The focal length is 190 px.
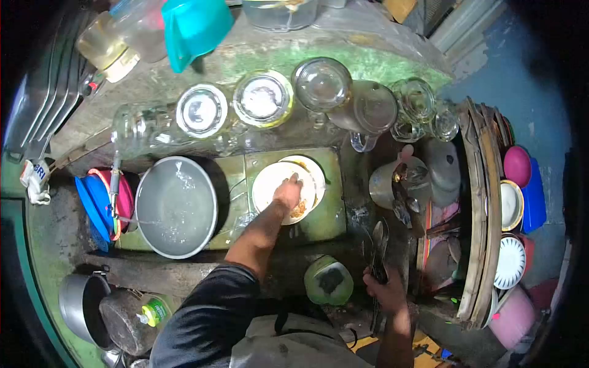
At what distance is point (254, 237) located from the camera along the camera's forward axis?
0.367 m

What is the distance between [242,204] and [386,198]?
1.831 ft

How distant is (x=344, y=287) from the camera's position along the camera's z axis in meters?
0.525

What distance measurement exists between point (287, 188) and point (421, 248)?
88.1 centimetres

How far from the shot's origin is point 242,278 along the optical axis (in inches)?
10.54

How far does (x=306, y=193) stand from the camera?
0.698m

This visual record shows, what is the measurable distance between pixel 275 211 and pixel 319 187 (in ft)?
0.887

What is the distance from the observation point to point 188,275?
0.524 m

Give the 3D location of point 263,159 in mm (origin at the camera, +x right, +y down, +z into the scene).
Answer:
(-109, -147, 795)

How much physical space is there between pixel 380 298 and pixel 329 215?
490mm

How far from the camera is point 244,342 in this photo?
177 mm

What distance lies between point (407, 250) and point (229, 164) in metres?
0.782

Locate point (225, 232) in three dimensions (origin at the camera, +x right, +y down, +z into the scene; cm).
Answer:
(-26.9, 16.2, 75.0)

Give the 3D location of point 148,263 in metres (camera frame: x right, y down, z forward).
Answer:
(-0.547, 0.268, 0.545)

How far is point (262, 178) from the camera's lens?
26.12 inches

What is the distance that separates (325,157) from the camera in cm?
80.4

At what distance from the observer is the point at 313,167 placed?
727 mm
